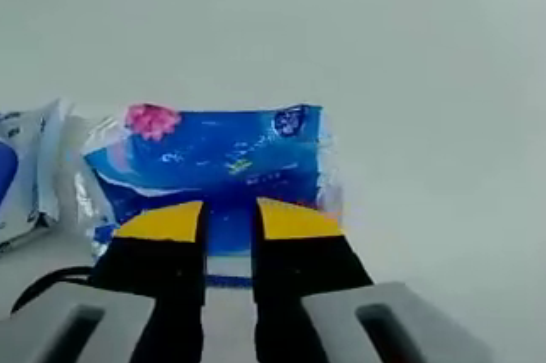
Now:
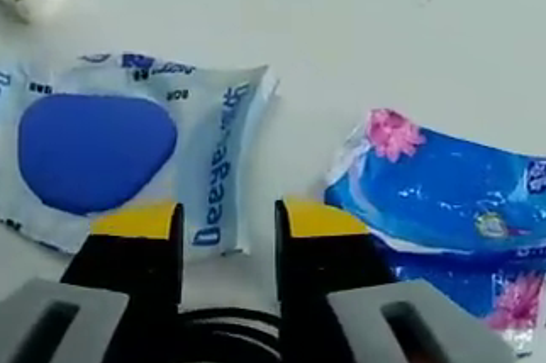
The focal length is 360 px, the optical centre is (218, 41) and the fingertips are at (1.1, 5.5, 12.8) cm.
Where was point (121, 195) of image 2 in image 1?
out of view
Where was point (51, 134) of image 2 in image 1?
out of view
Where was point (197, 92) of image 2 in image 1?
[25, 127]
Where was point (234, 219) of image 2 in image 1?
[40, 201]
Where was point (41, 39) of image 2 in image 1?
out of view
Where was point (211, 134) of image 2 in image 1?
[34, 152]
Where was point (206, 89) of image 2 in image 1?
[30, 123]
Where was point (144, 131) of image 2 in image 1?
out of view
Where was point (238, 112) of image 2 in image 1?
[45, 133]
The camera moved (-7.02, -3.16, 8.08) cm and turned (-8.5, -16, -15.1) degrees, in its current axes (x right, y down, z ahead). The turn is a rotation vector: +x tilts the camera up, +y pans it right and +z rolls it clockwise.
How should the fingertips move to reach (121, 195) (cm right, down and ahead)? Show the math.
Match in image 1: out of view, so can't triangulate
Estimated depth ≈ 16.2 cm
Right of the camera ≈ -4.8 cm
Down from the camera ≈ 7.6 cm
From the fingertips = (right, down, depth) − fingertips = (-4.8, 7.6, 16.2) − (1.1, 5.5, 12.8) = (-5.9, 2.1, 3.4) cm
Would the fingertips close on that exact spot? no
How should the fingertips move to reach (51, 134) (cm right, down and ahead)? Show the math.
Match in image 1: out of view, so can't triangulate
Estimated depth ≈ 19.4 cm
Right of the camera ≈ -10.0 cm
Down from the camera ≈ 5.6 cm
From the fingertips = (right, down, depth) − fingertips = (-10.0, 5.6, 19.4) − (1.1, 5.5, 12.8) = (-11.1, 0.1, 6.6) cm
Would the fingertips close on that exact spot? no
